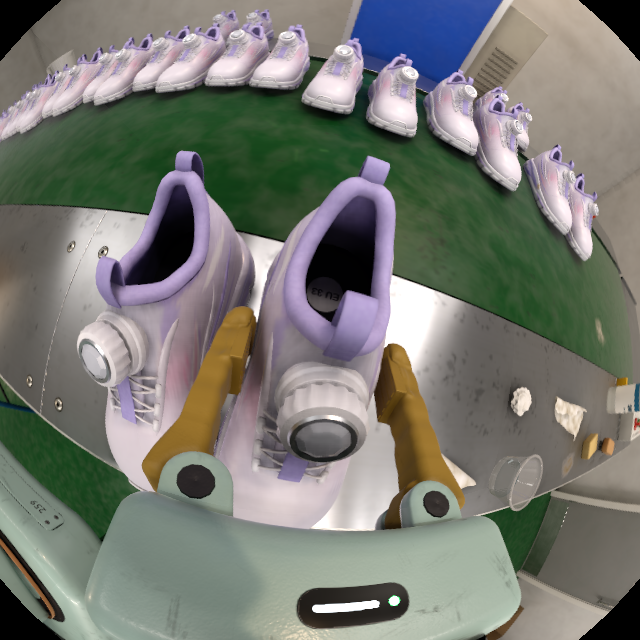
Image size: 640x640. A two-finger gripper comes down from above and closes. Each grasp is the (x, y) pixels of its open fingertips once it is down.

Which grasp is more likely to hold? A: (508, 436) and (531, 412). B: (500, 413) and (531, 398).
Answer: B

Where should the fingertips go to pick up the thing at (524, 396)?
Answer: [[514, 423], [517, 379]]

